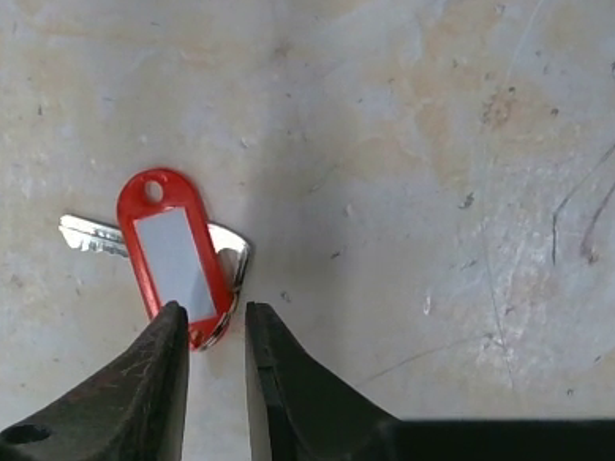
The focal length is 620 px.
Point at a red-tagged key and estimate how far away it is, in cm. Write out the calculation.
Location: (160, 209)
Opposite edges: (147, 171), (202, 341)
Span in pixels = √((202 - 147)² + (341 - 171)²) = 179 px
Physical span ≈ 4.7 cm
Distance = focal length · physical span / span in pixels = 620 · 4.7 / 179 = 16.3 cm
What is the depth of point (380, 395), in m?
0.160
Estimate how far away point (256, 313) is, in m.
0.134
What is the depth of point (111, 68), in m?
0.159
